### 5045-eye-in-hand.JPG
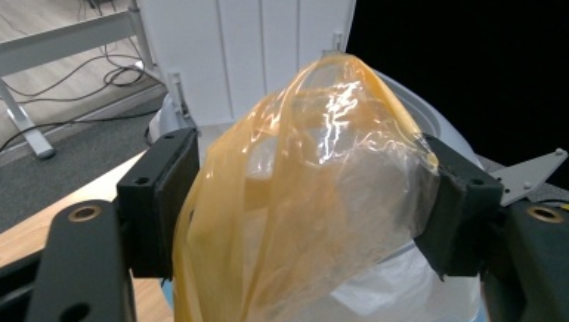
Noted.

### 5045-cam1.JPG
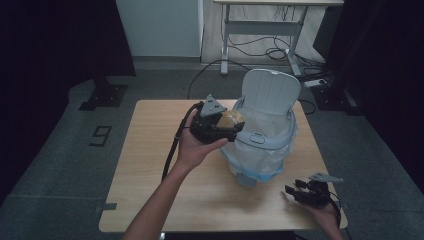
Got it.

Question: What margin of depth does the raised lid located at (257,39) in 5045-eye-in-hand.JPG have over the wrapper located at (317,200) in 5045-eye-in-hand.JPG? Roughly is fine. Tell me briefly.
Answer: Roughly 16cm.

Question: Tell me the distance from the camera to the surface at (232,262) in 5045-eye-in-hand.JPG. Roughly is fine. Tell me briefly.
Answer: Approximately 7cm.

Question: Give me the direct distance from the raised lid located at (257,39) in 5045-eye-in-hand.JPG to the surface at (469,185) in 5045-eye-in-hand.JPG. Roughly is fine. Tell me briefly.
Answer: Just about 20cm.

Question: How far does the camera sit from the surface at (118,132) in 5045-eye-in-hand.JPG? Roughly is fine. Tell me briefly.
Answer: Approximately 152cm.

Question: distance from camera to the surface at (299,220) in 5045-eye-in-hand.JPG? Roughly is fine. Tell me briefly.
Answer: 8cm or so.

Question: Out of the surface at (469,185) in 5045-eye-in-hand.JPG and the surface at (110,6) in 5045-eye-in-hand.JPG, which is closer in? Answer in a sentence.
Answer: That would be the surface at (469,185) in 5045-eye-in-hand.JPG.

